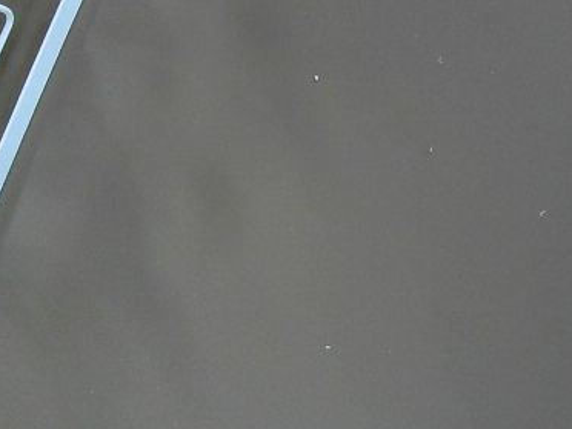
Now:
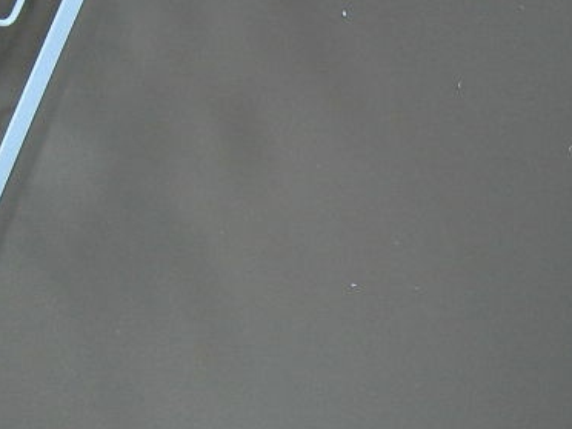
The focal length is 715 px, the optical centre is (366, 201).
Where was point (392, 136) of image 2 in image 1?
[365, 199]
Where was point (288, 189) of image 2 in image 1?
[261, 252]
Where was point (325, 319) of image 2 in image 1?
[299, 381]
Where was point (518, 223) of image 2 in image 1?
[491, 287]
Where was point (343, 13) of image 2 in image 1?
[315, 76]
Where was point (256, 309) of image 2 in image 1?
[230, 372]
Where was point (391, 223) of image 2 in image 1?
[364, 286]
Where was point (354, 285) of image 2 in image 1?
[328, 348]
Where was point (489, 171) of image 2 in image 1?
[461, 235]
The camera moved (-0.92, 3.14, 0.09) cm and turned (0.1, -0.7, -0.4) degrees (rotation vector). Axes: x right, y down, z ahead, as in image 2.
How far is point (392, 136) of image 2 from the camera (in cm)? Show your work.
Match in image 1: (365, 199)
Lens distortion: small
Corrected for the turn = (365, 199) rotated by (-0.1, 0.7, 0.4) degrees = (374, 200)
Disparity in y = 200 - 136 = 64 px
Pixels from centre = 200 - 201 = -1 px
Depth = (focal length · move down - pixels from centre · move ahead) / disparity = (715 · 3.14 - (-1) · 0.09) / 64 = (2245.1 - (-0.09)) / 64 = 2245.19 / 64 = 35.1 cm
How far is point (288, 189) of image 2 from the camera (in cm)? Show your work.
Match in image 1: (261, 252)
Lens distortion: small
Corrected for the turn = (261, 252) rotated by (-0.1, 0.7, 0.4) degrees = (270, 252)
Disparity in y = 252 - 189 = 63 px
Pixels from centre = 252 - 201 = 51 px
Depth = (focal length · move down - pixels from centre · move ahead) / disparity = (715 · 3.14 - 51 · 0.09) / 63 = (2245.1 - 4.59) / 63 = 2240.51 / 63 = 35.6 cm
